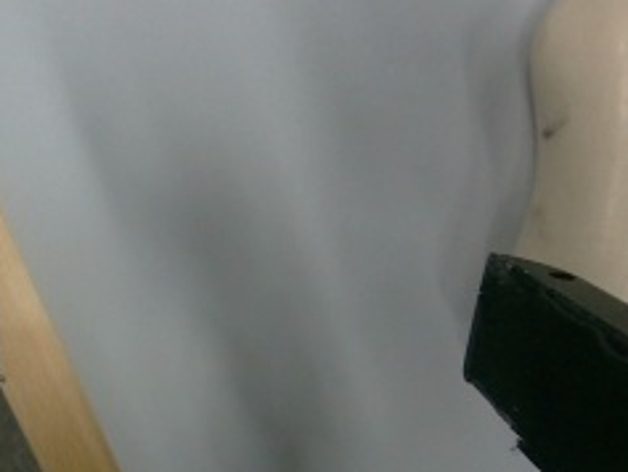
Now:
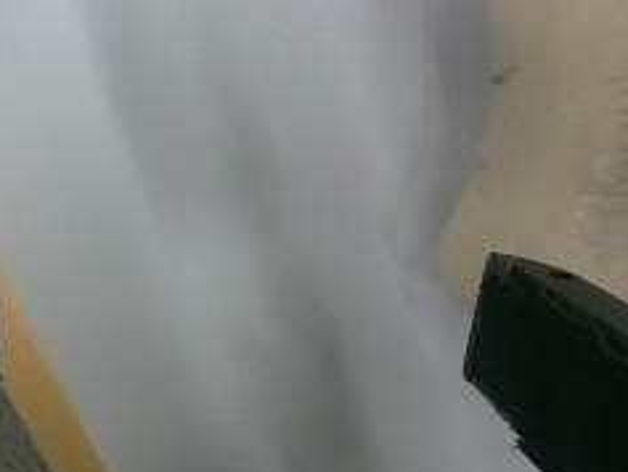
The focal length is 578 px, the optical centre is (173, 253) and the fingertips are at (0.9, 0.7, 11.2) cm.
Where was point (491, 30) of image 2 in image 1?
[537, 89]
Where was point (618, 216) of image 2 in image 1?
out of view
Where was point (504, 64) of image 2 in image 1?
[553, 119]
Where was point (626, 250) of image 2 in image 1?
out of view
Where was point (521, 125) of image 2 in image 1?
[575, 172]
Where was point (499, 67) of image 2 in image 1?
[547, 122]
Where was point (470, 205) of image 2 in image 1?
[527, 251]
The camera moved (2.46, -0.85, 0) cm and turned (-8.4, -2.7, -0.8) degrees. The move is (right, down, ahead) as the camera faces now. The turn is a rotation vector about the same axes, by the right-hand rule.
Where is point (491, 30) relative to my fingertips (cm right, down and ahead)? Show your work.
Same point in image 1: (537, 89)
Lens distortion: small
With the camera's turn undone = (537, 89) rotated by (8.4, 2.7, 0.8) degrees = (601, -9)
Parallax in x = 601 − 491 = 110 px
Pixels from centre = 601 − 173 = 428 px
Depth = (focal length × move right − pixels from centre × move ahead) / parallax = (578 × 2.46 − 428 × 0) / 110 = (1421.88 − 0) / 110 = 1421.88 / 110 = 12.9 cm
Right of the camera = (x − centre x) × depth / focal length = (491 − 173) × 12.9 / 578 = 7.1 cm
Down from the camera = (y − centre y) × depth / focal length = (30 − 253) × 12.9 / 578 = -5.0 cm
From the fingertips = (right, down, depth) − fingertips = (7.1, -5.0, 12.9) − (0.9, 0.7, 11.2) = (6.2, -5.7, 1.7) cm
Between the fingers? no
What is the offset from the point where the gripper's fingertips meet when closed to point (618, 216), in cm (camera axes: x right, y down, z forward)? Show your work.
Same point in image 1: out of view, so can't triangulate
Estimated depth ≈ 12.1 cm
Right of the camera = (x − centre x) × depth / focal length = (618 − 173) × 12.1 / 578 = 9.3 cm
Down from the camera = (y − centre y) × depth / focal length = (216 − 253) × 12.1 / 578 = -0.8 cm
From the fingertips = (right, down, depth) − fingertips = (9.3, -0.8, 12.1) − (0.9, 0.7, 11.2) = (8.4, -1.5, 0.9) cm
Between the fingers? no
